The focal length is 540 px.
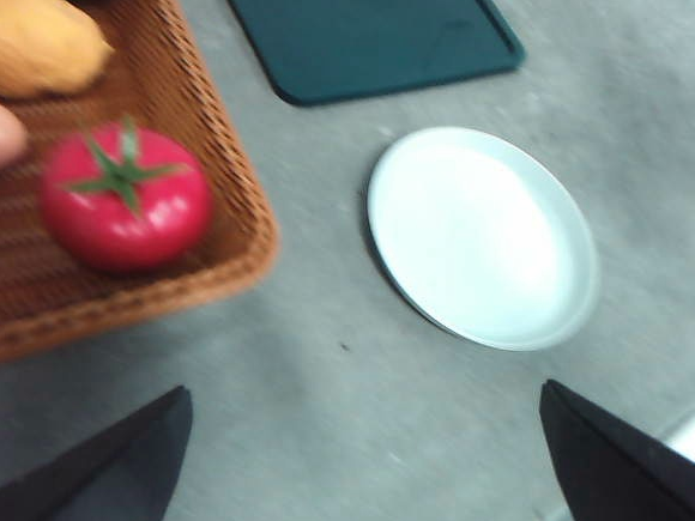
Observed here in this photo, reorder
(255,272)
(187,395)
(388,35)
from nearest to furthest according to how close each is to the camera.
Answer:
(187,395) → (255,272) → (388,35)

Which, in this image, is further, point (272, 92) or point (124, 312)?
point (272, 92)

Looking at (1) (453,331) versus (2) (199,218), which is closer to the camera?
(2) (199,218)

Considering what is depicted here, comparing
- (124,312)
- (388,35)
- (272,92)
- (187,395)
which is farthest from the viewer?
(388,35)

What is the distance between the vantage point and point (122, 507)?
95 millimetres

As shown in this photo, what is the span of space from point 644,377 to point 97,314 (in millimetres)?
379

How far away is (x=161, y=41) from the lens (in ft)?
1.160

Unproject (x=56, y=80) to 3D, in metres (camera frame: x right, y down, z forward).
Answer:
(-0.169, -0.105, 0.327)

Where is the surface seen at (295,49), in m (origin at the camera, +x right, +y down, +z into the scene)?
(-0.042, -0.172, 0.449)

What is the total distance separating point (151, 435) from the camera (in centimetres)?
10.4

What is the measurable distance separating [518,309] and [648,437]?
316mm

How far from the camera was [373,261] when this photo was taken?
38.5 centimetres

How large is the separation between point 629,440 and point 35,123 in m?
0.367

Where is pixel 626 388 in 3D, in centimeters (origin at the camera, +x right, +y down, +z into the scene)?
(20.7, 9.6, 39.9)

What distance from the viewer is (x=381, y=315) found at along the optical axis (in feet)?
1.204

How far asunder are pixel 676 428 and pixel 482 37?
387 mm

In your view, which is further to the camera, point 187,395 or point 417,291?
point 417,291

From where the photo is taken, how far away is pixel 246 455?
30.4cm

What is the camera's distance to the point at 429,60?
0.494 metres

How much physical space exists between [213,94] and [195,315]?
0.438 feet

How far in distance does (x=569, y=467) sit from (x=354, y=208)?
308 mm

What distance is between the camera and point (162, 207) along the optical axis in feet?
0.896

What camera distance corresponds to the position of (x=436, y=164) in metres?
0.438
